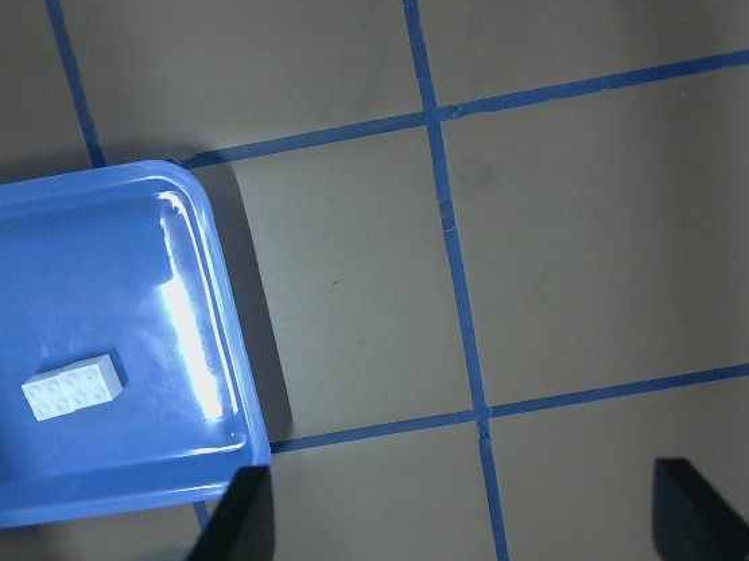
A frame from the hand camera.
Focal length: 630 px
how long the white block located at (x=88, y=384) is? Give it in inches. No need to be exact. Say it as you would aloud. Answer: Three inches
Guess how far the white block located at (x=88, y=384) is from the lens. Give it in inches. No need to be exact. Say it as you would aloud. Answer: Nineteen inches
